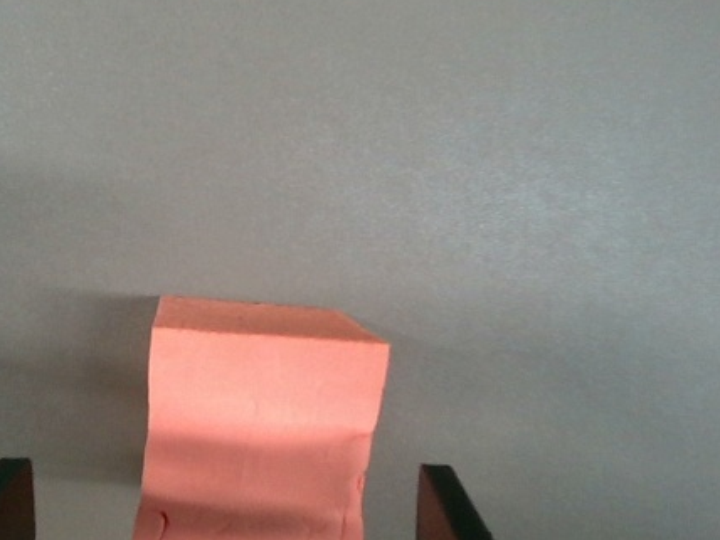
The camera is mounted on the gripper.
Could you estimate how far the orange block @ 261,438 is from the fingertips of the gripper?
2.0 centimeters
